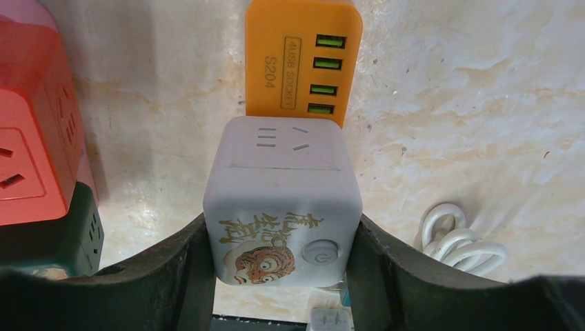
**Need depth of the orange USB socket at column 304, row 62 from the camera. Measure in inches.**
5 in

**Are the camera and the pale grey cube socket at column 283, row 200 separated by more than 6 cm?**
yep

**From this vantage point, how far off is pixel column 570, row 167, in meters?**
0.20 m

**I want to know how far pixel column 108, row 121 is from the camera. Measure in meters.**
0.18 m

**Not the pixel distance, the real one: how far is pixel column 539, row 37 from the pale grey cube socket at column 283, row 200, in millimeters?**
160 mm

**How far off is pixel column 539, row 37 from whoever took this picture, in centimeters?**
15 cm

